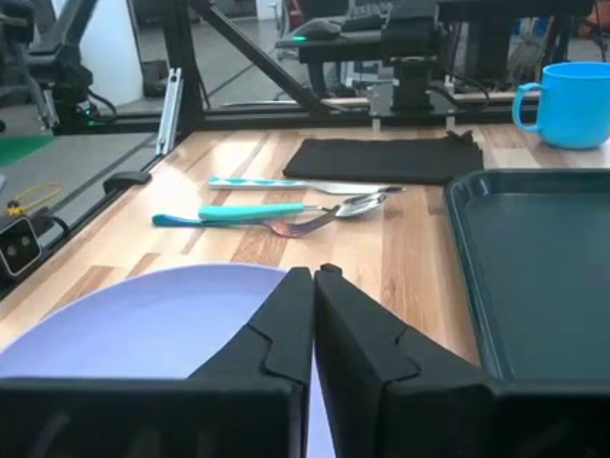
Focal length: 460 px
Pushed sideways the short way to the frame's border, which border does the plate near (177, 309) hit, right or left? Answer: left
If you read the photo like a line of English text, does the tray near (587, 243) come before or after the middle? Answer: after
